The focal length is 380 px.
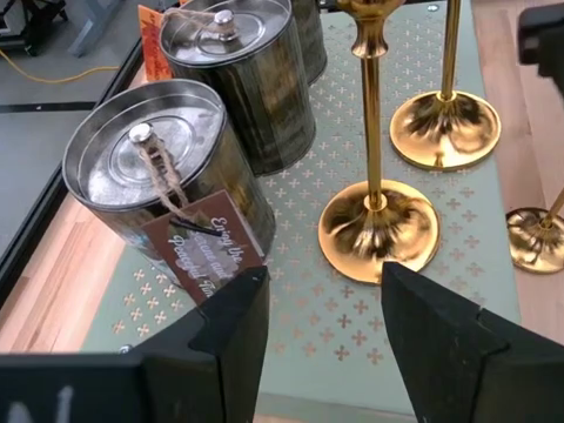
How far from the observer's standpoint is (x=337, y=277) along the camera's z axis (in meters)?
0.209

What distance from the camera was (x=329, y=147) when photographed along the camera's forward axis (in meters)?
0.269

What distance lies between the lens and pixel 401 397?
6.65 inches

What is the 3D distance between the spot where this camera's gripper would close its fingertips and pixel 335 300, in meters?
0.098

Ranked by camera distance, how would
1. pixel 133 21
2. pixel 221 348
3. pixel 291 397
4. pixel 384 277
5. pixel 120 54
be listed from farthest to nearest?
pixel 133 21
pixel 120 54
pixel 291 397
pixel 384 277
pixel 221 348

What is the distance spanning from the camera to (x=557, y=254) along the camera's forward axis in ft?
1.092

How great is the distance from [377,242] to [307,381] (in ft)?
0.260

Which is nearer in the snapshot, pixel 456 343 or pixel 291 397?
pixel 456 343

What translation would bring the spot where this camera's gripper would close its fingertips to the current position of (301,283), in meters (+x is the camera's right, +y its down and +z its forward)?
(-0.003, 0.020, 0.103)

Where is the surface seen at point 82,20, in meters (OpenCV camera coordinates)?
(-1.506, -1.445, 2.913)

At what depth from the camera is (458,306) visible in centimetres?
7.5

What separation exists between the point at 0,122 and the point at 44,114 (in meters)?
0.292

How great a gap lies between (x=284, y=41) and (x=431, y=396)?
0.600ft

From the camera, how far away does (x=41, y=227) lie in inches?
19.33

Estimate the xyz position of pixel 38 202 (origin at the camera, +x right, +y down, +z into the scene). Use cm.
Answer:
(-32.0, -1.1, 50.5)

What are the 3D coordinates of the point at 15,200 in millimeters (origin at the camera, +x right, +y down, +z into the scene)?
(-1300, -54, 1883)

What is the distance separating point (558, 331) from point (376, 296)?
0.704 feet

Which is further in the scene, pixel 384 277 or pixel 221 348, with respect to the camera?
pixel 384 277

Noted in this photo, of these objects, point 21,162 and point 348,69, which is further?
point 21,162

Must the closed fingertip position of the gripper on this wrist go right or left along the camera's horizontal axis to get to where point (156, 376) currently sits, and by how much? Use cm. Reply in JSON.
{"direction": "left", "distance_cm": 2.6}

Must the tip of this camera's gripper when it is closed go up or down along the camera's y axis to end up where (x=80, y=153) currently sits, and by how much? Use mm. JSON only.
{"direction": "up", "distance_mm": 46}

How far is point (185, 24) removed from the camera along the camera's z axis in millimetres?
219

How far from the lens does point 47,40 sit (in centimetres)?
283.6

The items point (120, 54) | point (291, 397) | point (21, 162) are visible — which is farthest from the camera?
point (120, 54)

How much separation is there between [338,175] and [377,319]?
0.100 meters

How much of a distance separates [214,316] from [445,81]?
8.27 inches

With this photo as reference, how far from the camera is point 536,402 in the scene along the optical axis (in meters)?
0.047
